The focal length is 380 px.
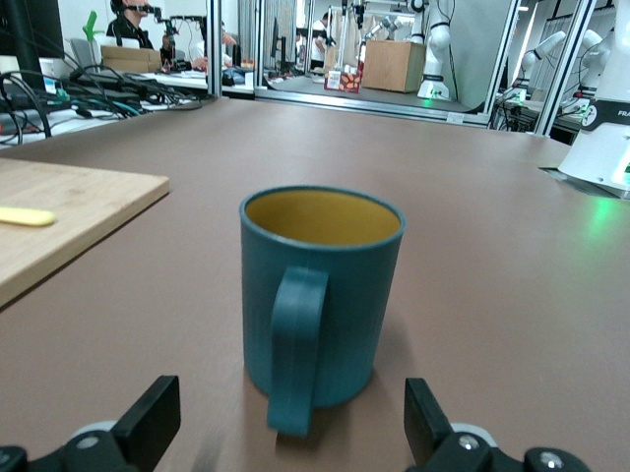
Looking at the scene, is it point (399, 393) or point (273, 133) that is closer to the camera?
point (399, 393)

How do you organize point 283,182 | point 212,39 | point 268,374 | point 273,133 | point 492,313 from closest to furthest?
point 268,374 < point 492,313 < point 283,182 < point 273,133 < point 212,39

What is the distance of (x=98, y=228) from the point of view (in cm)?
33.0

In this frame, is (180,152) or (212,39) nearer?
(180,152)

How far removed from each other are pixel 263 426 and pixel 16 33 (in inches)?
39.64

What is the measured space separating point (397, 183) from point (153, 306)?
1.432 ft

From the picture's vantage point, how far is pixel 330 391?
0.19m

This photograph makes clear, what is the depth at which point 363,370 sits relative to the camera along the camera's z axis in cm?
19.7

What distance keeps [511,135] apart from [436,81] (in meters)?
1.37

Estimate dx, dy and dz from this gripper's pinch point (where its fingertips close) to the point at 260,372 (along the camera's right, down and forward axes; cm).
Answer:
(-1.9, 0.5, 2.9)

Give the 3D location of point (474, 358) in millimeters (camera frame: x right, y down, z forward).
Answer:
(100, 76, 242)

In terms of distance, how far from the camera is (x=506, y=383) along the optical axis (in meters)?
0.23

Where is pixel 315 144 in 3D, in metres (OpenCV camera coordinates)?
(-0.006, -0.203, 0.807)

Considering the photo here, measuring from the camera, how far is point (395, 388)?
0.699 feet

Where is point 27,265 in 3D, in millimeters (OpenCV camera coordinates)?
(-199, 18, 258)

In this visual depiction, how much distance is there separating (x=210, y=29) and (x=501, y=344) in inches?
54.39

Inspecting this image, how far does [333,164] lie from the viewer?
2.177 ft

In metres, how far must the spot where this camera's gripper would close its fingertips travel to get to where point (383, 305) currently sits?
0.06

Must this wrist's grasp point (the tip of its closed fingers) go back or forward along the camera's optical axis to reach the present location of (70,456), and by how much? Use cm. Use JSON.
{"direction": "back", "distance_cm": 6.7}

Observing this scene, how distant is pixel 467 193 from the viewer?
0.59 meters

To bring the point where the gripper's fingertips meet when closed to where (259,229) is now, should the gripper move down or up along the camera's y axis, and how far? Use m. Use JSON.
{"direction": "up", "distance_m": 0.067}

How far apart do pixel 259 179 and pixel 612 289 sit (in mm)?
425

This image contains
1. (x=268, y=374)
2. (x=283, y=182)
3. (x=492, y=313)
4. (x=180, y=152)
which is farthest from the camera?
(x=180, y=152)

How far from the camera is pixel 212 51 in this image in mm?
1312

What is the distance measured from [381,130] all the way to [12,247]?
3.136 feet

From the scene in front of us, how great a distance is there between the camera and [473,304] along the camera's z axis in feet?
0.99

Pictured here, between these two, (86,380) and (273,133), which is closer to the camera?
(86,380)
